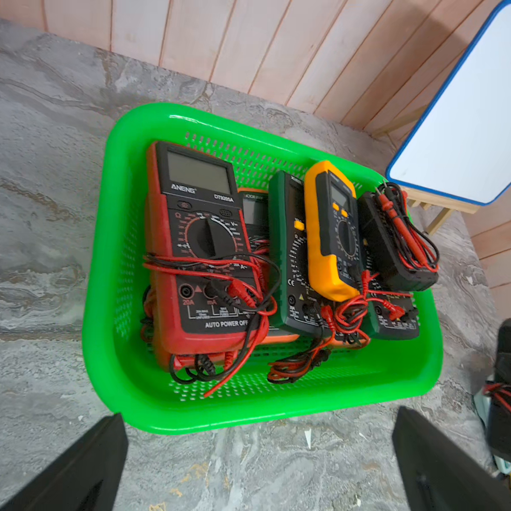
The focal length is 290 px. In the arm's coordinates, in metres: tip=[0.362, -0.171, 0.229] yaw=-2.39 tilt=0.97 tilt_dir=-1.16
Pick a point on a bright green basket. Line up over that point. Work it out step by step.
Bright green basket: pixel (99, 265)
Going straight down, the gripper lands at: (180, 411)
Offset right in the picture ~ -0.066 m
Offset up in the picture ~ 0.086 m
Picture right, in the arm's axes = (cos(yaw), sin(yaw)) = (cos(-2.39), sin(-2.39)) = (-0.731, -0.683)
Picture up, in the arm's axes = (-sin(yaw), cos(yaw)) = (0.683, -0.731)
Move = offset right * picture right + offset up * picture up = -0.066 * (-0.731, -0.683) + 0.086 * (0.683, -0.731) = (0.107, -0.018) m
Target = tip + move = (0.362, -0.171) + (0.107, -0.018) = (0.469, -0.189) m
Length of the move = sqrt(0.107**2 + (-0.018)**2) = 0.109 m
Lined up already (within 0.02 m)? 0.109 >= 0.02, so no
